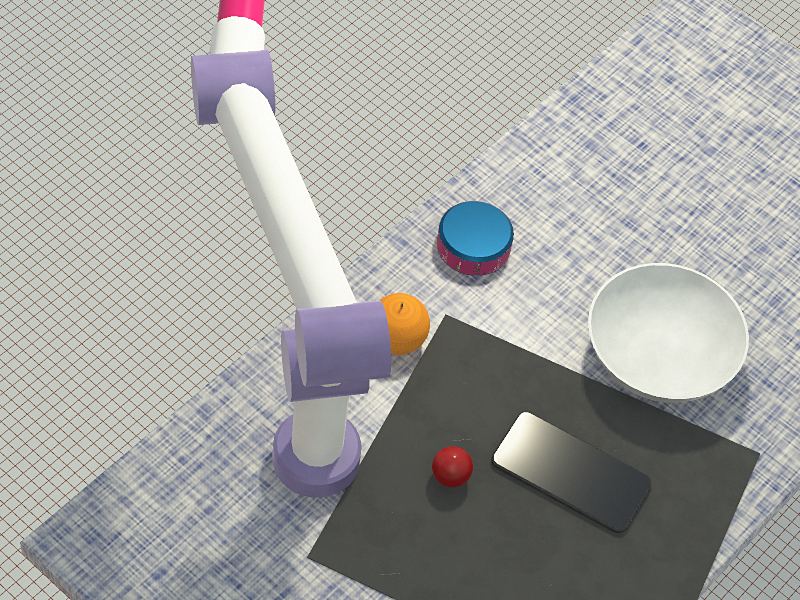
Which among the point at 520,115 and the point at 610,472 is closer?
the point at 610,472

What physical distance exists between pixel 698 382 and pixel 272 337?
1.537ft

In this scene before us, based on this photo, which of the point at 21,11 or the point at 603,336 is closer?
the point at 603,336

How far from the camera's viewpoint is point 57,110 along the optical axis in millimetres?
3110

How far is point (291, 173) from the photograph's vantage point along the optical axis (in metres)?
1.84

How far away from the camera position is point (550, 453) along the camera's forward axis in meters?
2.07

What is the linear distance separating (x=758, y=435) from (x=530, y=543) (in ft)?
0.95

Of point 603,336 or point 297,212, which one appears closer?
point 297,212

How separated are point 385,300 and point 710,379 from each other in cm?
36.5

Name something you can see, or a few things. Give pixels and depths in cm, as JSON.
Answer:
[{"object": "bowl", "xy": [668, 332], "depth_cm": 217.6}, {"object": "can", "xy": [475, 238], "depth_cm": 218.9}]

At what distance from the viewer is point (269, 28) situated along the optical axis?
10.634 feet

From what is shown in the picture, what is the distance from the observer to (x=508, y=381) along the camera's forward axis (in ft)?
6.98

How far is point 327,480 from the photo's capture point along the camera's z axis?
2.00 m

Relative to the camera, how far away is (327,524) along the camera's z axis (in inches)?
79.21

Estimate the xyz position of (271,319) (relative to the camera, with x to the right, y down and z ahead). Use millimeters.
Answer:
(-192, 29, 2921)

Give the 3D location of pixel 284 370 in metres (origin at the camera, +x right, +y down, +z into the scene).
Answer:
(-0.113, 0.069, 1.905)

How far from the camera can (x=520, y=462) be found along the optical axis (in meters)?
2.06

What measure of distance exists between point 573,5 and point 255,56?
148.9 centimetres
